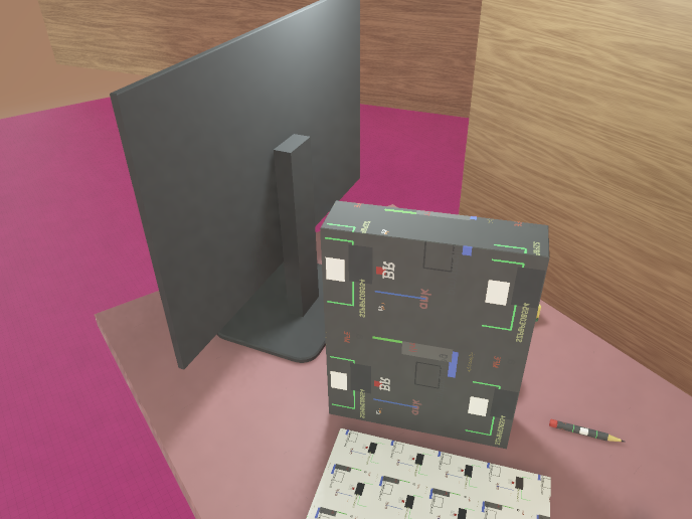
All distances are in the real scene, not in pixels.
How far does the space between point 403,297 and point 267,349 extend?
297mm

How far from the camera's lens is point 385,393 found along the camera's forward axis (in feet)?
2.280

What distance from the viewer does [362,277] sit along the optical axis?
60.5 centimetres

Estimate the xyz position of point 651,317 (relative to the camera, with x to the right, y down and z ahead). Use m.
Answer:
(0.530, 0.100, 1.009)

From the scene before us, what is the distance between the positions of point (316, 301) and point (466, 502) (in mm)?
392

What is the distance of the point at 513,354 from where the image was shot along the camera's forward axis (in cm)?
61.1

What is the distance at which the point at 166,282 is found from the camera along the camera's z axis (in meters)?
0.600

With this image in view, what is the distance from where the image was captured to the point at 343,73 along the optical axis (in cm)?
88.8

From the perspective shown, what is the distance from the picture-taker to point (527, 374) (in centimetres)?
79.4

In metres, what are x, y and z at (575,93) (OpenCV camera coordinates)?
(0.389, -0.282, 0.984)

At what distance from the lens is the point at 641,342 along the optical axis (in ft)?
3.426

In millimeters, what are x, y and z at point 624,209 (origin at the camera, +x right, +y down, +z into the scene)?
(470, -84, 982)

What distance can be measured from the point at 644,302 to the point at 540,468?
477 millimetres

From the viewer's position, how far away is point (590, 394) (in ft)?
2.504

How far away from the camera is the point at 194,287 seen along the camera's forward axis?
649 mm

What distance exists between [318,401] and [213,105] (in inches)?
15.46

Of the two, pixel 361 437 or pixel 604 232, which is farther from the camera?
pixel 604 232

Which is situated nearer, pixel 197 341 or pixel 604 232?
pixel 197 341

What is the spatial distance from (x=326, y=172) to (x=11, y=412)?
64.99 inches

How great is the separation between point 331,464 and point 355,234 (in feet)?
0.907
